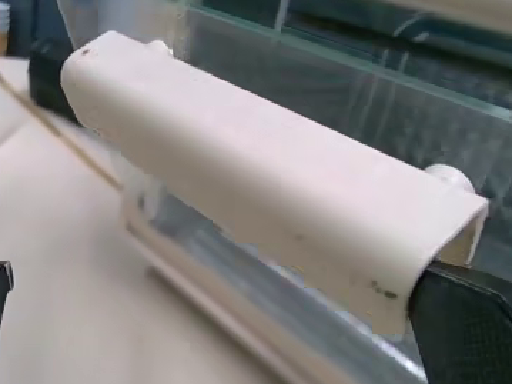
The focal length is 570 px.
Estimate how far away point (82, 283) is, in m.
0.314
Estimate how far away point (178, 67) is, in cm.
14.2
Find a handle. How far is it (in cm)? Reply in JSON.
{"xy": [268, 179], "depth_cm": 11.1}
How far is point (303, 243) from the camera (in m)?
0.106
